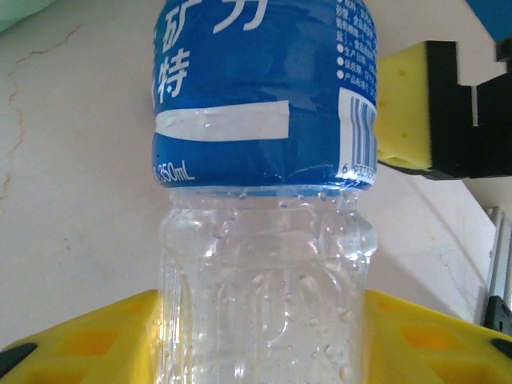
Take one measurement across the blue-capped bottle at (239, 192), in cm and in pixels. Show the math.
True span ≈ 4.1 cm
Endpoints: (169, 192), (358, 192)
Span in pixels = 358 − 169 = 189 px
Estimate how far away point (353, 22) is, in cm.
6.9
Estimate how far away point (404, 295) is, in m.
0.326
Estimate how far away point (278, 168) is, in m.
0.059
